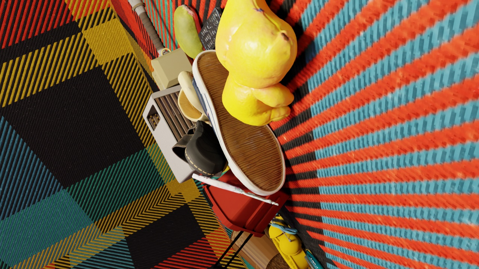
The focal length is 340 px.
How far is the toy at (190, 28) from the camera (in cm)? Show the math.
Edge pixels: (184, 4), (191, 58)
Physical size across the line of sight ≈ 11.5 cm
Size in the image = sqrt((191 - 184)^2 + (58 - 4)^2) = 54 px
Distance = focal length * physical size / size in the image = 340 * 11.5 / 54 = 72.4 cm
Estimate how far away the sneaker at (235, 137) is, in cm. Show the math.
Edge pixels: (209, 50), (271, 195)
Physical size across the line of sight ≈ 30.8 cm
Size in the image = sqrt((271 - 209)^2 + (195 - 50)^2) = 158 px
Distance = focal length * physical size / size in the image = 340 * 30.8 / 158 = 66.3 cm
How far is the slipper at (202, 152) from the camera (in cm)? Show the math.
Edge pixels: (184, 134), (223, 171)
Physical size across the line of sight ≈ 11.1 cm
Size in the image = sqrt((223 - 184)^2 + (171 - 134)^2) = 54 px
Distance = focal length * physical size / size in the image = 340 * 11.1 / 54 = 69.9 cm
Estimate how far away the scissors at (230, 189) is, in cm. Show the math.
Edge pixels: (191, 175), (278, 204)
Physical size across the line of sight ≈ 15.6 cm
Size in the image = sqrt((278 - 191)^2 + (204 - 175)^2) = 92 px
Distance = focal length * physical size / size in the image = 340 * 15.6 / 92 = 57.7 cm
